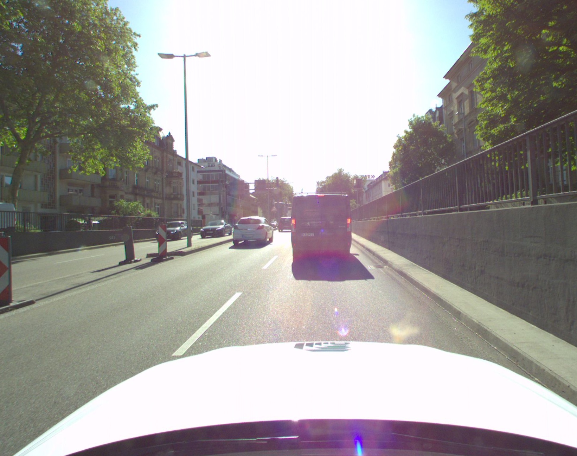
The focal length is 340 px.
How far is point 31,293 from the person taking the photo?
24.0ft

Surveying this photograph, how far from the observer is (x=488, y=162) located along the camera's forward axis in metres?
5.36

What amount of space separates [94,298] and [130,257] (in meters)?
8.01

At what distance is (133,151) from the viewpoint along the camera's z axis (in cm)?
2946

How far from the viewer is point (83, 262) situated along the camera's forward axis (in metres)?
13.5

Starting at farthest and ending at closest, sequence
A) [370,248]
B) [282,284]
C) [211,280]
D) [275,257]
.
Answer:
[370,248] > [275,257] > [211,280] > [282,284]

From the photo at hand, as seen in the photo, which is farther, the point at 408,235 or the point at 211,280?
the point at 408,235

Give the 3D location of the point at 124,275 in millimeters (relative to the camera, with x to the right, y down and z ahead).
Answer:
(-4151, 1182, 9248)

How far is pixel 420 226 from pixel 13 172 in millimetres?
37505

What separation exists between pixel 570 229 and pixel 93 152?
34912mm

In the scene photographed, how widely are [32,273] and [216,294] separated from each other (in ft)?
25.7

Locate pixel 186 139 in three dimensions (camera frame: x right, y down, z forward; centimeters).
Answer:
(-448, -395, 1556)

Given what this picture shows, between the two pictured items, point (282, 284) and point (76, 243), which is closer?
point (282, 284)

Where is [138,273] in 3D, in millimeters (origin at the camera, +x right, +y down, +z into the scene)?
(-3926, 1163, 9488)

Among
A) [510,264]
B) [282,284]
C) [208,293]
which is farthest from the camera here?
[282,284]

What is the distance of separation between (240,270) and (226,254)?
13.6 ft

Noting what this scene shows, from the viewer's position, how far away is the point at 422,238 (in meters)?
8.15

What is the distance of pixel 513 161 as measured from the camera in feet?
15.3

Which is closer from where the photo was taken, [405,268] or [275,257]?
[405,268]

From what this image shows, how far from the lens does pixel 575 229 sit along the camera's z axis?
10.2 ft

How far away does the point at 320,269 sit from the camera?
9402mm

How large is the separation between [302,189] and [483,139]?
8.61 m

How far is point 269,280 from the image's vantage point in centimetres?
807
